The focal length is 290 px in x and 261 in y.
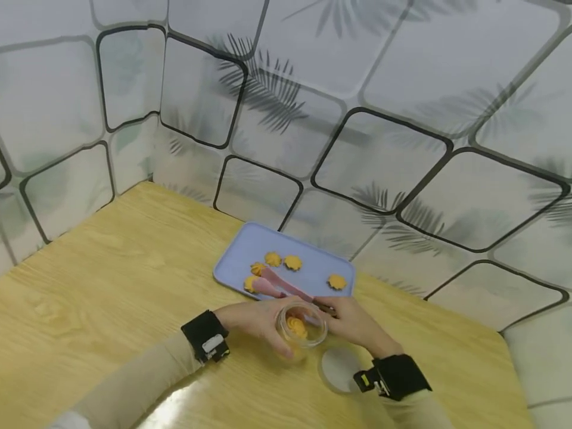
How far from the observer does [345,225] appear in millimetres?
681

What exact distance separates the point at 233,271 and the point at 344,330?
0.822 feet

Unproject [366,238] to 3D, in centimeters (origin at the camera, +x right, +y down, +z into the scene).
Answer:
(18.2, 6.0, 68.4)

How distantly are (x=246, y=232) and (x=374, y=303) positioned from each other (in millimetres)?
356

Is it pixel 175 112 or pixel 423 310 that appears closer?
pixel 175 112

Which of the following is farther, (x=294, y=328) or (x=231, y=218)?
(x=231, y=218)

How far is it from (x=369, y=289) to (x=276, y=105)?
51.4 cm

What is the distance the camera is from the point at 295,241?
730mm

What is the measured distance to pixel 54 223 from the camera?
0.503 meters

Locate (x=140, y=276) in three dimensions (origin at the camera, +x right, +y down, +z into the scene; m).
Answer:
(-0.284, 0.134, 0.528)

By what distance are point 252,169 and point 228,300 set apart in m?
0.318

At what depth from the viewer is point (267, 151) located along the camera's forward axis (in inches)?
23.92

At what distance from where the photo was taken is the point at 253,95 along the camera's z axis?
0.538m

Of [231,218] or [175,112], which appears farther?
[231,218]

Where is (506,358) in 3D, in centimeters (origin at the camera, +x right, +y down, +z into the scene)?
(47.6, 35.0, 69.0)

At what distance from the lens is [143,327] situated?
463 millimetres

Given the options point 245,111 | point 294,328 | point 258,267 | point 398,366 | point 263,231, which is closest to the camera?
point 398,366

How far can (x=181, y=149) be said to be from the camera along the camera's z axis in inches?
25.36

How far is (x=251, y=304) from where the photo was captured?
46.6cm

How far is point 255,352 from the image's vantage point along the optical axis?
20.42 inches

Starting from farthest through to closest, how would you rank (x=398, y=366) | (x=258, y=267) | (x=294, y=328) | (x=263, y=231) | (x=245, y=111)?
(x=263, y=231), (x=258, y=267), (x=245, y=111), (x=294, y=328), (x=398, y=366)

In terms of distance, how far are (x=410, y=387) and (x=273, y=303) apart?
0.731ft

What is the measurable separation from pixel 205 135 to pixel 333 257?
0.443 m
